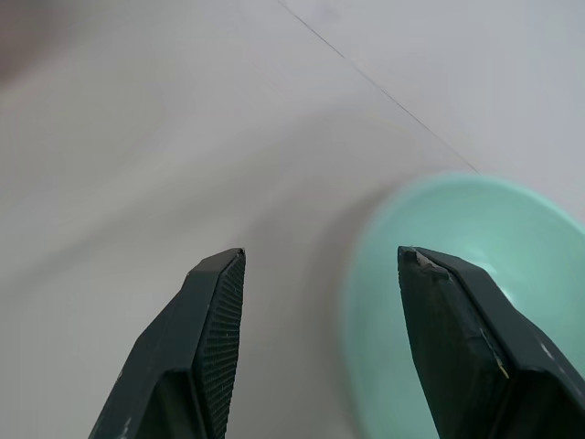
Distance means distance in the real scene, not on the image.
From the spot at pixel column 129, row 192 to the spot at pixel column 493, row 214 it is 17.2 cm.
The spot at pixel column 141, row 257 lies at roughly 15.8 cm from the camera.
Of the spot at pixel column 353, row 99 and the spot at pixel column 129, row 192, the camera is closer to the spot at pixel column 129, row 192.
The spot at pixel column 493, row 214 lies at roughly 17.0 cm from the camera.
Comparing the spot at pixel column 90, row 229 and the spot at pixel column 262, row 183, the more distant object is the spot at pixel column 262, row 183.
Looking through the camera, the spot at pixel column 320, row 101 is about 22.6 cm away.
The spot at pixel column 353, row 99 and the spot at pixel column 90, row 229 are 17.1 cm apart.
